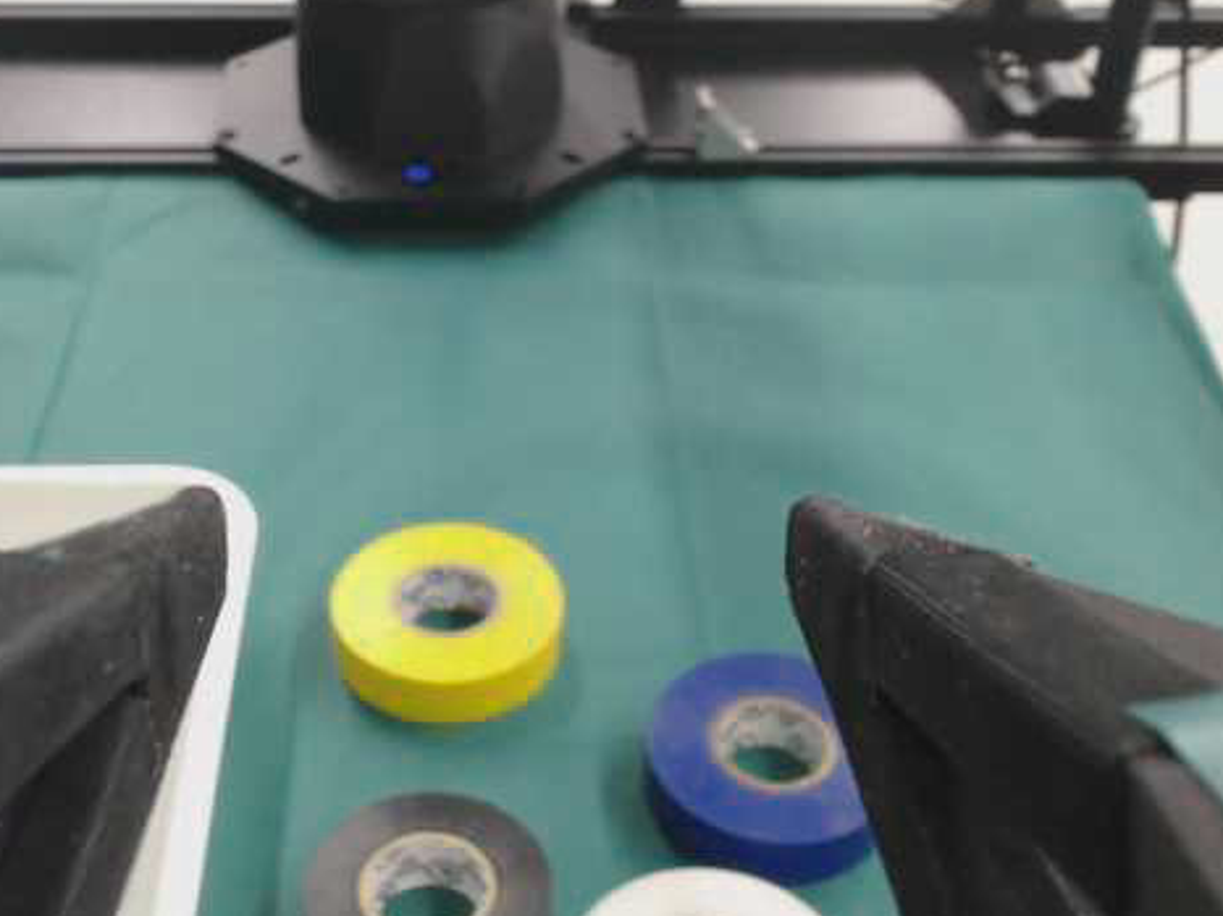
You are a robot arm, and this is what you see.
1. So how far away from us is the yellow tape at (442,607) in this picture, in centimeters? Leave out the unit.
56.3
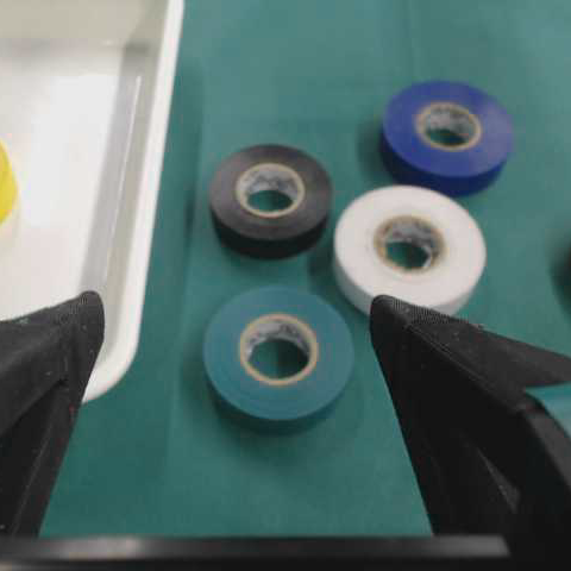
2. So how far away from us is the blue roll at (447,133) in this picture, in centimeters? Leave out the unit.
46.2
